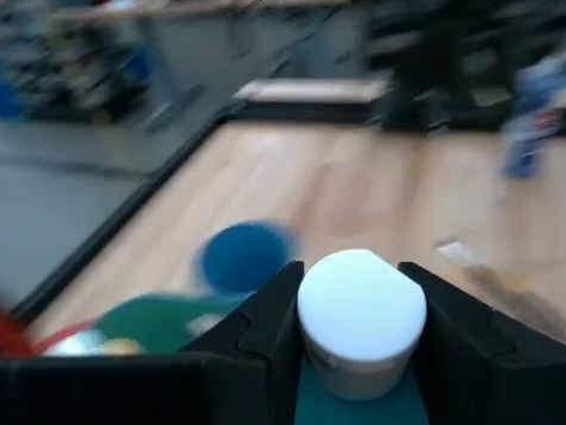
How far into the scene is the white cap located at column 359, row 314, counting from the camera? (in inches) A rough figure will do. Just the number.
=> 3
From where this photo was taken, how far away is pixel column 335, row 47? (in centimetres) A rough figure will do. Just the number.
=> 327
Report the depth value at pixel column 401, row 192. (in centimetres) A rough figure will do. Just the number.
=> 54
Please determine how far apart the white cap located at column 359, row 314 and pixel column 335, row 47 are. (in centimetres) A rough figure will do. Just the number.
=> 353
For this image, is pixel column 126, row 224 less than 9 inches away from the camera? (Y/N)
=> N
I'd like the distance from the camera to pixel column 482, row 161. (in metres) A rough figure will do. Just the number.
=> 0.56
